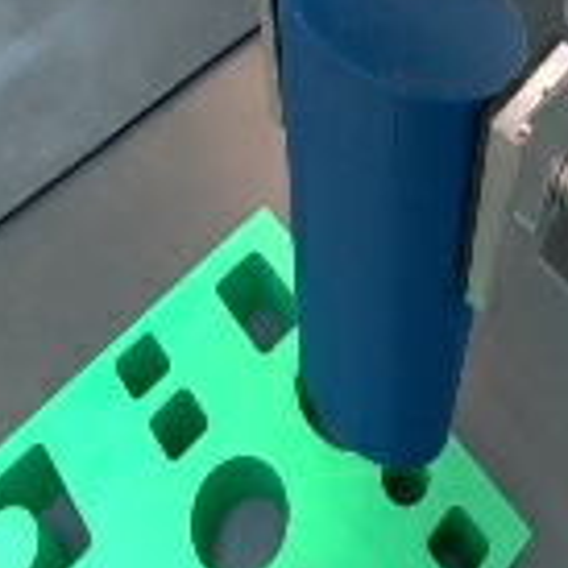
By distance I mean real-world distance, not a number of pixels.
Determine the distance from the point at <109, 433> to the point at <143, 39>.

~11.0 inches

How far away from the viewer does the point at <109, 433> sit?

~14.9 inches

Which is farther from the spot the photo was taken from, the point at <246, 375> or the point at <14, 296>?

the point at <14, 296>

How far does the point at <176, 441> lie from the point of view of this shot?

~15.9 inches

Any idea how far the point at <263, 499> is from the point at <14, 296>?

~8.8 inches

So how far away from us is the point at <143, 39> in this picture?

~21.8 inches

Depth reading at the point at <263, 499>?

~15.4 inches

